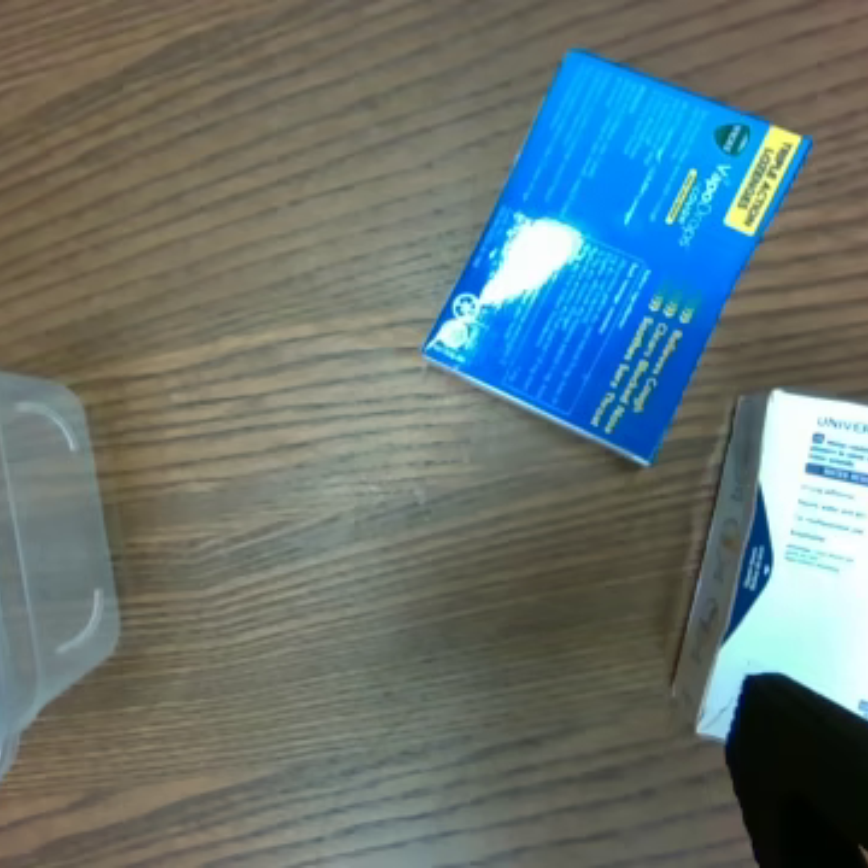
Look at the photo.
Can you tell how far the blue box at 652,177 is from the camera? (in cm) The distance between the lens and the blue box at 652,177 is 24.6cm.
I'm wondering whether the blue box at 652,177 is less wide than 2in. No.
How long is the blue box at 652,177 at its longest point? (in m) The actual length of the blue box at 652,177 is close to 0.111m.
